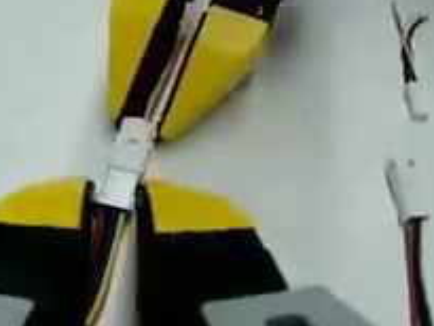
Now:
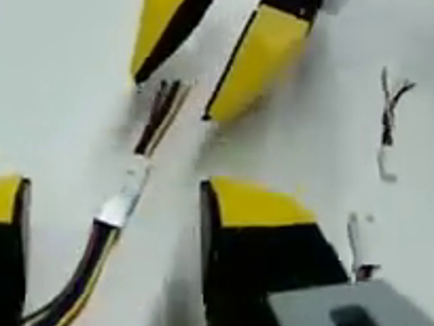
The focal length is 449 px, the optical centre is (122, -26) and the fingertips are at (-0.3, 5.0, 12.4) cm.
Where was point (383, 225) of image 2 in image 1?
[421, 169]
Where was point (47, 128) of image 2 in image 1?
[30, 105]
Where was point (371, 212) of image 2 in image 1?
[410, 156]
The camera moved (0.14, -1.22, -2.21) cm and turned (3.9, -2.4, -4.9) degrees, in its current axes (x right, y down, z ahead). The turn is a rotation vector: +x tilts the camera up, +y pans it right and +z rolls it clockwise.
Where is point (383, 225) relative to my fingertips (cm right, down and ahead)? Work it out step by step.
Same point in image 1: (421, 169)
Lens distortion: large, but it has little effect on this depth
Corrected for the turn = (421, 169) rotated by (-3.9, 2.4, 4.9) degrees = (440, 241)
Disparity in x = 440 - 383 = 57 px
Pixels from centre = 440 - 122 = 318 px
Depth = (focal length * move right - pixels from centre * move ahead) / disparity = (449 * 0.14 - 318 * (-2.21)) / 57 = (62.86 - (-702.78)) / 57 = 765.64 / 57 = 13.4 cm
Right of the camera: about 10.3 cm
Down from the camera: about 9.9 cm
Offset = (right, down, depth) - fingertips = (10.3, 9.9, 13.4) - (-0.3, 5.0, 12.4) = (10.6, 4.9, 1.0) cm
Between the fingers? no
